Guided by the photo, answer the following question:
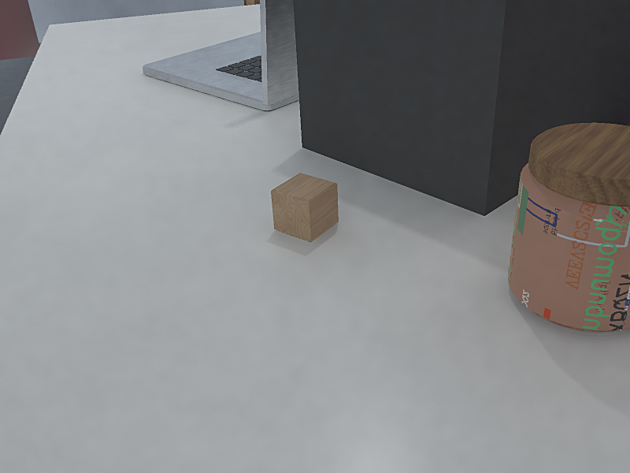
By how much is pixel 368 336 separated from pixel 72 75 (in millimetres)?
653

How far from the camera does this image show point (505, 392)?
0.330 meters

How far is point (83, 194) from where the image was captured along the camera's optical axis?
0.549m

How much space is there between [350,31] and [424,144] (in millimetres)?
107

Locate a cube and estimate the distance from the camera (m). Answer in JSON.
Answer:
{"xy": [305, 206], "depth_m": 0.451}

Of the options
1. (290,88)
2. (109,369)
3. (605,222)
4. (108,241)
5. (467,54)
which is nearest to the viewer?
(605,222)

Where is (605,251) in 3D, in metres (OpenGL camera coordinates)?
(0.149, -0.007, -0.334)

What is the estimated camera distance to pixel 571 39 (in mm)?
483

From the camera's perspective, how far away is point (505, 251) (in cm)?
44.3

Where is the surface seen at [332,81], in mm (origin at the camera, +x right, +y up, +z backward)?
(15, 130, -547)

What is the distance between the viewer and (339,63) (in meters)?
0.533

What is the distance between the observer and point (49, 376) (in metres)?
0.357

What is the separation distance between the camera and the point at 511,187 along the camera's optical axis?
19.63 inches

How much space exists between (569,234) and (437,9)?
19.3 centimetres

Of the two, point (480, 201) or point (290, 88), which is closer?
point (480, 201)

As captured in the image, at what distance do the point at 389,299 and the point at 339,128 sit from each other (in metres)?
0.209

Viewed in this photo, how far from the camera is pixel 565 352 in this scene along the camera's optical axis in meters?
0.354

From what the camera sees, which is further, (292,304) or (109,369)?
(292,304)
